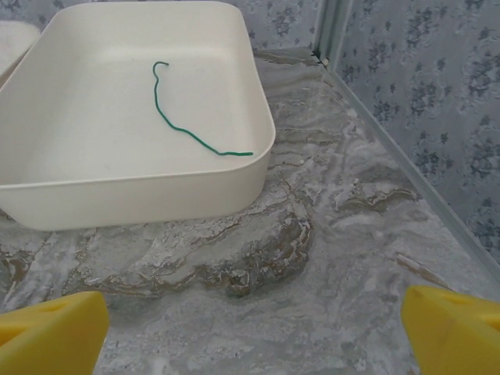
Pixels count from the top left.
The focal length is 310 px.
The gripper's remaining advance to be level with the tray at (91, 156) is 10.0 in.
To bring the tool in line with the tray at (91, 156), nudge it left.
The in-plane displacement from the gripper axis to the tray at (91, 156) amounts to 7.1 in to the left and 1.6 in down.
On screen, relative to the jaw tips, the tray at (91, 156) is higher.
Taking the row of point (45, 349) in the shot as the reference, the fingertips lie above it.
